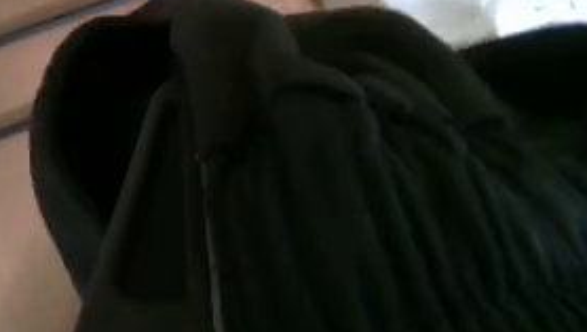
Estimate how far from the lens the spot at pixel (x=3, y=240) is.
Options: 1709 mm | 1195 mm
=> 1195 mm
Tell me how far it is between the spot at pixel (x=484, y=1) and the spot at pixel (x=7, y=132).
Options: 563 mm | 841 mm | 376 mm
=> 841 mm
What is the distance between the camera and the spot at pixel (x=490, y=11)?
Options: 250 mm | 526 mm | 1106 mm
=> 1106 mm
